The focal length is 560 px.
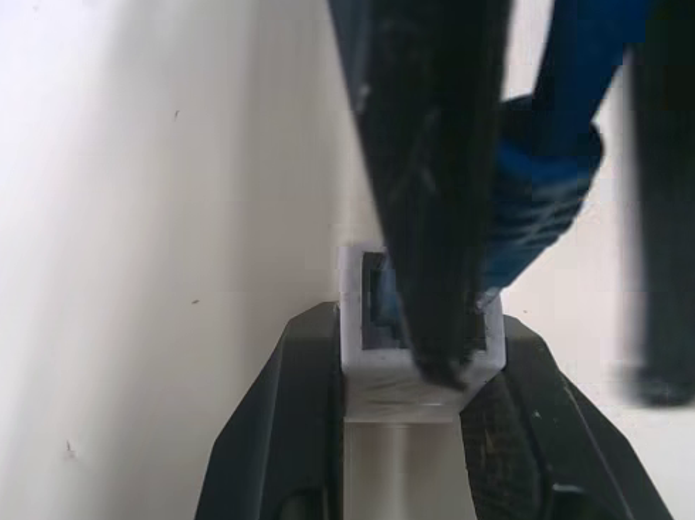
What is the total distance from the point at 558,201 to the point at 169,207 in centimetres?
8.3

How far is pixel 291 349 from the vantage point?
0.08 m

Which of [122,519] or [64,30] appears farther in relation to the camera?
[64,30]

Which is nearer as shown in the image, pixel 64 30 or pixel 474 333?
pixel 474 333

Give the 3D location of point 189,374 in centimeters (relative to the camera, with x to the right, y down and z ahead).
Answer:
(-2.9, 2.1, 10.2)

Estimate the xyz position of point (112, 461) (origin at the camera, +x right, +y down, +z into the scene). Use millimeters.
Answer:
(-41, 35, 96)

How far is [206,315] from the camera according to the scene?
0.347ft

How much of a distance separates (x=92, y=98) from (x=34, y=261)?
0.04m

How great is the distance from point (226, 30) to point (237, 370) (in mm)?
80

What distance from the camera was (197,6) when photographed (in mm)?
134

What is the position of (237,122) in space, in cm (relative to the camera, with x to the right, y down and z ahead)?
(-2.4, -3.0, 12.2)

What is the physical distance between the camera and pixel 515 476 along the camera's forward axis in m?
0.07

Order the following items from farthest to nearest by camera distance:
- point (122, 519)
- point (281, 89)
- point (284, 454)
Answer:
point (281, 89) → point (122, 519) → point (284, 454)

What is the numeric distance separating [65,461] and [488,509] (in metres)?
0.07

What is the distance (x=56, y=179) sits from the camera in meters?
0.12

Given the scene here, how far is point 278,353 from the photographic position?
76 mm

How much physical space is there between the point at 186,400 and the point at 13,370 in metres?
0.03

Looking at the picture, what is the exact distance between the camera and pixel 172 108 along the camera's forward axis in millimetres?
123

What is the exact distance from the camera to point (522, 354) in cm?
7.4

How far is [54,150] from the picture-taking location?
0.389ft

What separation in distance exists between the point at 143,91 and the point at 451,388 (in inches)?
3.72

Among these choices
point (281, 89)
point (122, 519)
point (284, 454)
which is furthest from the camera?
point (281, 89)

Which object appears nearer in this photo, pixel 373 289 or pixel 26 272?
pixel 373 289
